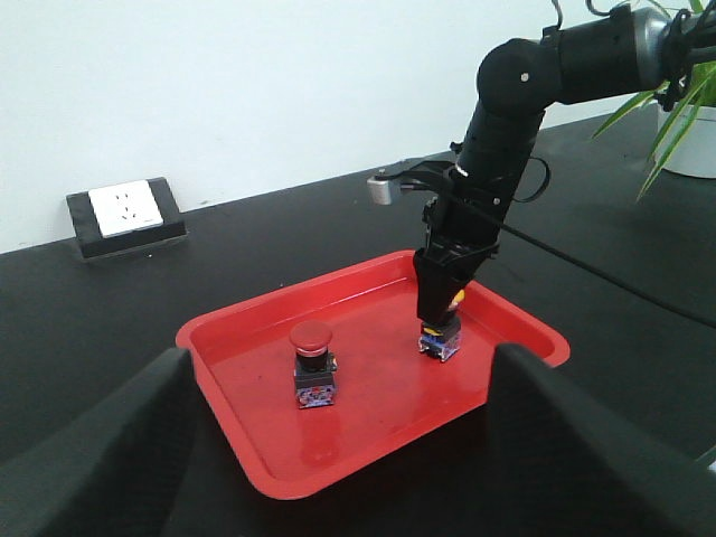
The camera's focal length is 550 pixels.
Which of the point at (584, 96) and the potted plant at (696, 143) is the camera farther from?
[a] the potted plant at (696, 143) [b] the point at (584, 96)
a
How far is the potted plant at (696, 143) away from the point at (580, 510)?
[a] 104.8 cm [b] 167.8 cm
a
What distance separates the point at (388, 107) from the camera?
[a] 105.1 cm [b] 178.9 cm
a
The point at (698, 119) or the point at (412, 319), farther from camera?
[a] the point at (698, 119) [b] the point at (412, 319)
a
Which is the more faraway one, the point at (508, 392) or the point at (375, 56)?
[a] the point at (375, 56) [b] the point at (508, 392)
a
